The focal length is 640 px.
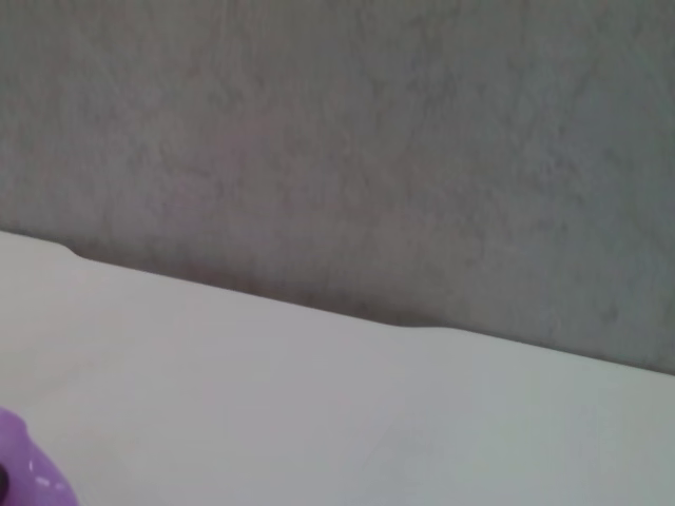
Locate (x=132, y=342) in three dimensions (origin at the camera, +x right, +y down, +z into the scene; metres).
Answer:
(-0.159, 0.066, 0.480)

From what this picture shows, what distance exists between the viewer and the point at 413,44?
0.509 meters

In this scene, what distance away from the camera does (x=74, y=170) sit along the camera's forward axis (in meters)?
0.651

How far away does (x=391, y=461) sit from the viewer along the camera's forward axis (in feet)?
1.214

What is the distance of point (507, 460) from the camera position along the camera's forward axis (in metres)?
0.386

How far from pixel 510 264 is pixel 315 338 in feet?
0.576

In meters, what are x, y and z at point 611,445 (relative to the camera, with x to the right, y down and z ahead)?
(0.172, 0.123, 0.416)

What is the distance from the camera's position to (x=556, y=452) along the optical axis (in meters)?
0.400

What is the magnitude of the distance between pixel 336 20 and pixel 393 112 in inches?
3.43

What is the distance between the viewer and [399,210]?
1.824 feet

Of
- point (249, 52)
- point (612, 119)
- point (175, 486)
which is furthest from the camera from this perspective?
point (249, 52)

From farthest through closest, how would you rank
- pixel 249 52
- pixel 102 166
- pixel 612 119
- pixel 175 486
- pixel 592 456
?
pixel 102 166 > pixel 249 52 > pixel 612 119 > pixel 592 456 > pixel 175 486

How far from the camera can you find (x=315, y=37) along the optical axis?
1.750ft

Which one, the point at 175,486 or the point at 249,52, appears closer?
the point at 175,486

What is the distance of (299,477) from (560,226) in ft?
0.974

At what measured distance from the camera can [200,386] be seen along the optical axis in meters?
0.428

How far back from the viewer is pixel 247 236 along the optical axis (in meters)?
0.614

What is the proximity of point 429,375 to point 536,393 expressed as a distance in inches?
3.08

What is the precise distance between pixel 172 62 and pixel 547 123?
0.332 m

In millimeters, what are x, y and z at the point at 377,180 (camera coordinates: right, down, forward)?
(28, -64, 554)

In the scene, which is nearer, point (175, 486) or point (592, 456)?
point (175, 486)

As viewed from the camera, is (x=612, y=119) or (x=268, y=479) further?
(x=612, y=119)

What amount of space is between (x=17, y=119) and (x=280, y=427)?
46.1 centimetres
